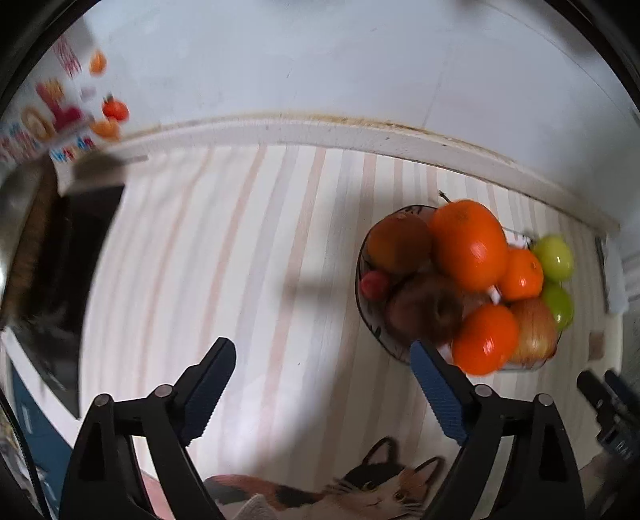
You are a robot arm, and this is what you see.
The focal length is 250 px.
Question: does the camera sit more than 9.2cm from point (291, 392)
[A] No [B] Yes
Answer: B

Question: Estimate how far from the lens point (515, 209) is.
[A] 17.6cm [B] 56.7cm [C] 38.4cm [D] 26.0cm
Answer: D

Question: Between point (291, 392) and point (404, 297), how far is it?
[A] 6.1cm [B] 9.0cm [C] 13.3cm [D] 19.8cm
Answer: C

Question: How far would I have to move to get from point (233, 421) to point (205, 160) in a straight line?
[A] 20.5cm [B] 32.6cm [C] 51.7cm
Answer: B

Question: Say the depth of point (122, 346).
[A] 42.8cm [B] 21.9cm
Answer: B

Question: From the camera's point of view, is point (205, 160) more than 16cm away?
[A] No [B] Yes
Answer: B

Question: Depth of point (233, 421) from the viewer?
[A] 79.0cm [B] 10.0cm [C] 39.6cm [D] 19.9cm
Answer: D

